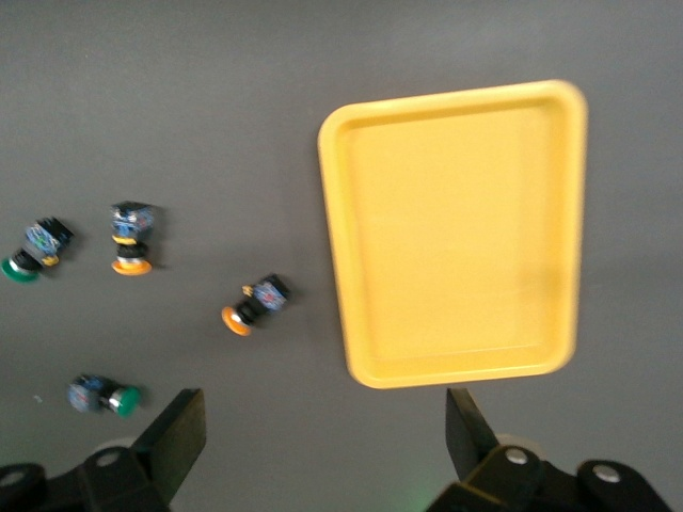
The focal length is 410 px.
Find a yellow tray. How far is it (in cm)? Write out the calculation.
Pixel: (454, 189)
Endpoints: (448, 92), (482, 378)
Apparent span = √((482 − 448)² + (378 − 92)²) = 288 px
Physical span ≈ 33.6 cm
Distance from the camera = focal length × physical span ÷ apparent span = 410 × 33.6 ÷ 288 = 47.8 cm
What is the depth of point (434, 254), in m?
0.484
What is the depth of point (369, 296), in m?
0.502
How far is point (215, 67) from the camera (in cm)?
43.1
